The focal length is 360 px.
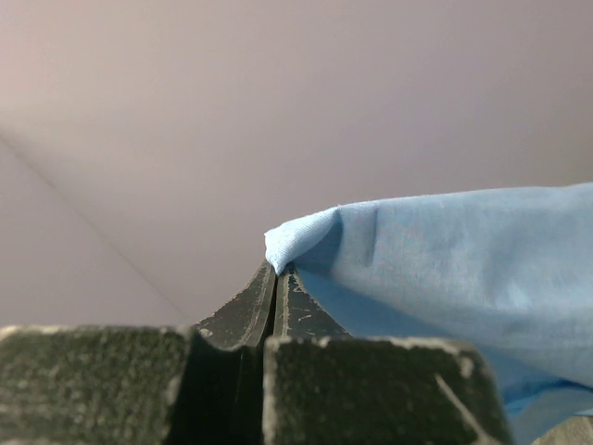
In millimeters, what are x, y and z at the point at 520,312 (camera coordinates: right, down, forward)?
(123, 48, 197)

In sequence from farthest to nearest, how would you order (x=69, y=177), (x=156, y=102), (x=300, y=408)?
(x=69, y=177) > (x=156, y=102) > (x=300, y=408)

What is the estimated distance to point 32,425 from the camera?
29 millimetres

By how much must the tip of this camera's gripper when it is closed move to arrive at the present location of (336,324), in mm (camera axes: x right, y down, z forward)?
(16, 5, -65)

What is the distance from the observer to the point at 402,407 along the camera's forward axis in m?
0.03

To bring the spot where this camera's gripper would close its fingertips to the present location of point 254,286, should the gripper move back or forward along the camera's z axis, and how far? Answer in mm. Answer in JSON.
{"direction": "back", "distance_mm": 39}

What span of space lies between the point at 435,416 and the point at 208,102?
1.988ft

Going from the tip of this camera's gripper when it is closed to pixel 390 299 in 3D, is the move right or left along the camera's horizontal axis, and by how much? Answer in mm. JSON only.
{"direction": "right", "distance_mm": 53}

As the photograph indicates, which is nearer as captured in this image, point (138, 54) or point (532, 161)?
point (138, 54)

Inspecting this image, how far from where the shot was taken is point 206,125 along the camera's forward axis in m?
0.60

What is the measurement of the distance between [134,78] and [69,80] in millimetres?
99

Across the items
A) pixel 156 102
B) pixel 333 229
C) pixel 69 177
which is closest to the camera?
pixel 333 229

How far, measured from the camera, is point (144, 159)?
0.62 metres

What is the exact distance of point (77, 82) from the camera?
0.55m

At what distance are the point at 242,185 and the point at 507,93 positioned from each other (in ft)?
1.53

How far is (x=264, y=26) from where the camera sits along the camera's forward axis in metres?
0.53

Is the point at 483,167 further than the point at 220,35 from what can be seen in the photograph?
Yes

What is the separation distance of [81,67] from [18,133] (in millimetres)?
164

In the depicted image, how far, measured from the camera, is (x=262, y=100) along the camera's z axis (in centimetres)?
58.0

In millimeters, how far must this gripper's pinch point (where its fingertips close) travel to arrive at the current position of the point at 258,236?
555

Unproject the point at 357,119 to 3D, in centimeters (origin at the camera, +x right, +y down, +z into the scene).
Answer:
(10.3, -17.5, 59.9)

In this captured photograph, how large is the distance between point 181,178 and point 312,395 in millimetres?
647

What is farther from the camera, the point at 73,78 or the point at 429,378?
the point at 73,78

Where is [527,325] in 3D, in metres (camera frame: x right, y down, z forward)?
(0.128, 0.056, 0.198)

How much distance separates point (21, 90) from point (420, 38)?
24.24 inches

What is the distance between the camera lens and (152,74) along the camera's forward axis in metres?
0.56

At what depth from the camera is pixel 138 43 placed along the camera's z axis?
53.3 cm
